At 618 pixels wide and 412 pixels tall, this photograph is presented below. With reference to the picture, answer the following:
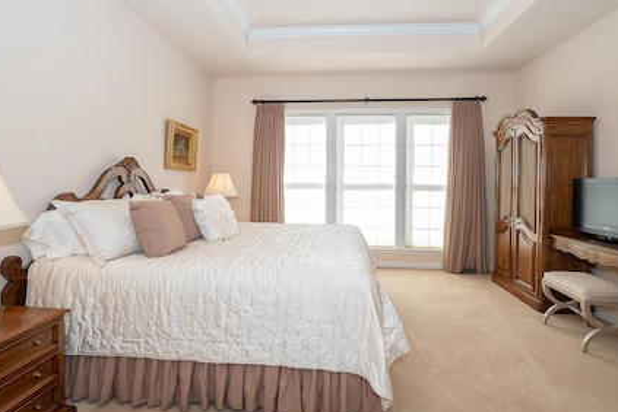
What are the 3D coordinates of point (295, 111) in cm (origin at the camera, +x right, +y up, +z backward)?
(-18, 133, -485)

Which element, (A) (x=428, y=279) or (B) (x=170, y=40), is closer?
(B) (x=170, y=40)

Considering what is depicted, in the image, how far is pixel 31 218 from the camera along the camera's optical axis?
2165mm

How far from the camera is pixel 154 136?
136 inches

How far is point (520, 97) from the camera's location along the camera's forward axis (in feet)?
14.5

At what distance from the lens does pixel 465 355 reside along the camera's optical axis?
101 inches

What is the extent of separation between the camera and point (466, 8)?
339 centimetres

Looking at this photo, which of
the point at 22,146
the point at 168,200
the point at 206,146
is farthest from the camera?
the point at 206,146

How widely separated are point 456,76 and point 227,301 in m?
4.27

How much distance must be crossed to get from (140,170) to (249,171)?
2.01 m

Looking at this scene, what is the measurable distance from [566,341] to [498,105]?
9.99 feet

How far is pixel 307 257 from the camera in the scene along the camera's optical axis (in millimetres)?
2062

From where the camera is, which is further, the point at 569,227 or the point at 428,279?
the point at 428,279

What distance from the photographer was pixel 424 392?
2.13 metres

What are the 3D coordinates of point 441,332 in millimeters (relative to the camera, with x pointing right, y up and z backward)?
(1072, -997, -2927)

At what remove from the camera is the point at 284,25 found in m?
3.80

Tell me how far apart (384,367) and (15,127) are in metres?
2.37

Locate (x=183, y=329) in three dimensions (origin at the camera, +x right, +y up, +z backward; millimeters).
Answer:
(-636, -616, -1861)

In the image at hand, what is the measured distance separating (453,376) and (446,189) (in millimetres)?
2892

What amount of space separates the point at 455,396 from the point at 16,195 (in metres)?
2.75

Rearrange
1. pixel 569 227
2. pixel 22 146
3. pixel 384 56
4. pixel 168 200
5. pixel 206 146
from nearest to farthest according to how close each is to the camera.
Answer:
pixel 22 146 < pixel 168 200 < pixel 569 227 < pixel 384 56 < pixel 206 146

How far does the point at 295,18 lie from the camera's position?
361 centimetres

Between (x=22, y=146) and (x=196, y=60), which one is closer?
(x=22, y=146)
